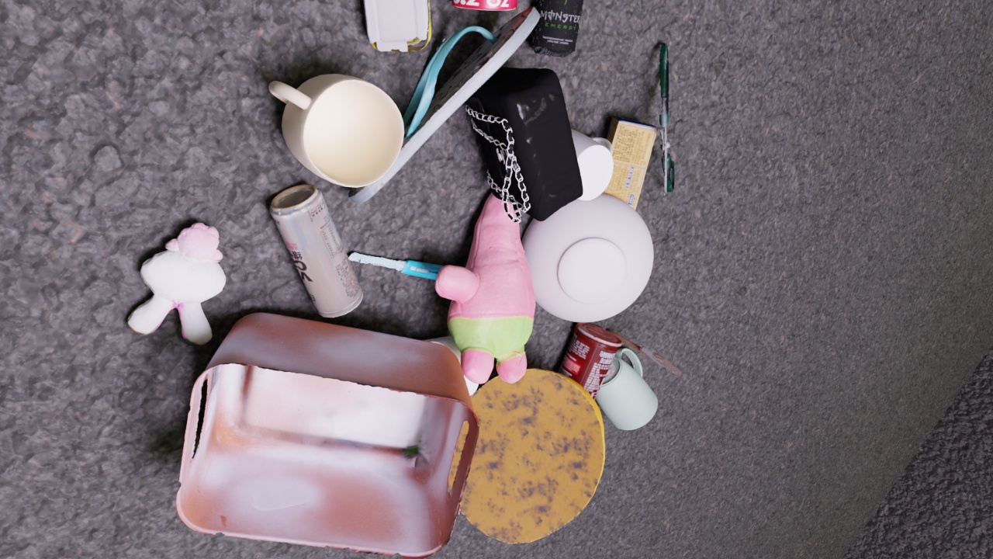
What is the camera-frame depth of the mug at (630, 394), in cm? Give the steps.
Opposite edges: (617, 351), (649, 421)
True span across the view ≈ 12.3 cm
Apparent span = sqrt((649 - 617)^2 + (421 - 351)^2) = 77 px
Focal length ≈ 710 px
Depth = focal length * true span / apparent span = 710 * 12.3 / 77 = 113.4 cm
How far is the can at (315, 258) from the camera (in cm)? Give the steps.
Opposite edges: (289, 187), (347, 314)
True span across the view ≈ 14.5 cm
Apparent span = sqrt((347 - 289)^2 + (314 - 187)^2) = 140 px
Depth = focal length * true span / apparent span = 710 * 14.5 / 140 = 73.5 cm
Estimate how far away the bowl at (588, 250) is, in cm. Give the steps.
Opposite edges: (523, 248), (653, 248)
True span across the view ≈ 16.7 cm
Apparent span = 653 - 523 = 130 px
Depth = focal length * true span / apparent span = 710 * 16.7 / 130 = 91.2 cm
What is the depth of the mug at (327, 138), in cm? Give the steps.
Opposite edges: (281, 128), (404, 128)
True span across the view ≈ 11.4 cm
Apparent span = 404 - 281 = 123 px
Depth = focal length * true span / apparent span = 710 * 11.4 / 123 = 65.8 cm
